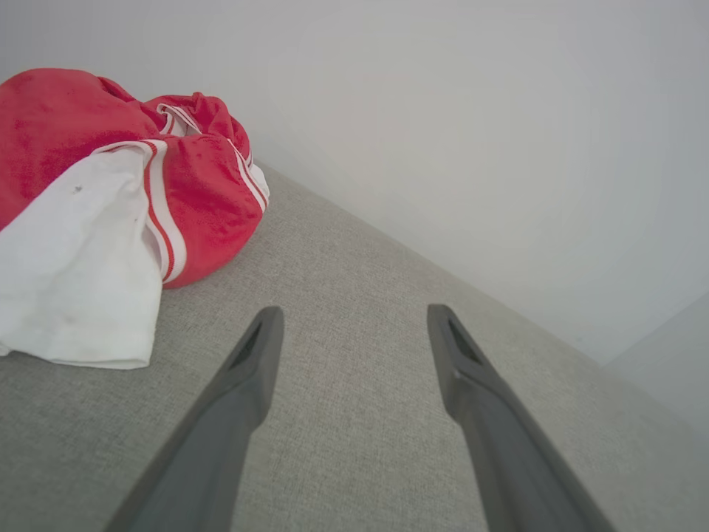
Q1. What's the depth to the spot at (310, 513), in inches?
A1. 6.8 in.

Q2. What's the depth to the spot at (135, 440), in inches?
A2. 6.5 in.

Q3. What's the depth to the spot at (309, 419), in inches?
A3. 8.0 in.

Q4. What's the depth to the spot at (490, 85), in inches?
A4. 18.6 in.

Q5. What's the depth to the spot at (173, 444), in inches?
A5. 2.4 in.

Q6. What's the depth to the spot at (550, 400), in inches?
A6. 12.0 in.

